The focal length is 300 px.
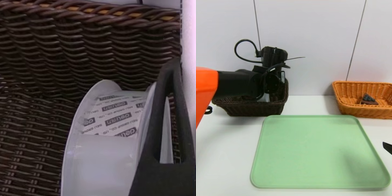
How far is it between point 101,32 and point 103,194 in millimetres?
113

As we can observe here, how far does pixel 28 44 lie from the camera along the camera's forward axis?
25.0 centimetres

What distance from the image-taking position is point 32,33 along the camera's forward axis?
9.31 inches

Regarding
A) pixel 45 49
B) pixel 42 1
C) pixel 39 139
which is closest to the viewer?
pixel 42 1

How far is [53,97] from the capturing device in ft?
0.977

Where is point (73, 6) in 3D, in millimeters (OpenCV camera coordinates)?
(-16, -62, 214)

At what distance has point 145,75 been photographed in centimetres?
23.9

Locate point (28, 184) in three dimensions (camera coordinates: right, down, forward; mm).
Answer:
(-52, 68, 264)

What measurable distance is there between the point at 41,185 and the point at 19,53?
0.106 meters

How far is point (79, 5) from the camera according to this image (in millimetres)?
213

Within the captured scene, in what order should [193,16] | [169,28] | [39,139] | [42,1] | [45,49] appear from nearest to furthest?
1. [193,16]
2. [169,28]
3. [42,1]
4. [45,49]
5. [39,139]

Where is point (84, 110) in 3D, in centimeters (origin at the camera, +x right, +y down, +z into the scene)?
(-0.6, 0.6, 16.5)

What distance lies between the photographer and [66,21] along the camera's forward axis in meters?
0.217

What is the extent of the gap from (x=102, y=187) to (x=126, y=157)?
0.017 meters

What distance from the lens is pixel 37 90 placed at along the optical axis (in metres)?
0.297

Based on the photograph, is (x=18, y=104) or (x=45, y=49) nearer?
(x=45, y=49)

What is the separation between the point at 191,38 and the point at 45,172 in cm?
19.3

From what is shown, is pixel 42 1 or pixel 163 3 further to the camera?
pixel 42 1

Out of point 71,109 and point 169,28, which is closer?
point 169,28

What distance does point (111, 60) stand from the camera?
0.235 metres

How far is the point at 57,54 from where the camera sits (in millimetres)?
247

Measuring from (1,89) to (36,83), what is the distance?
0.127ft
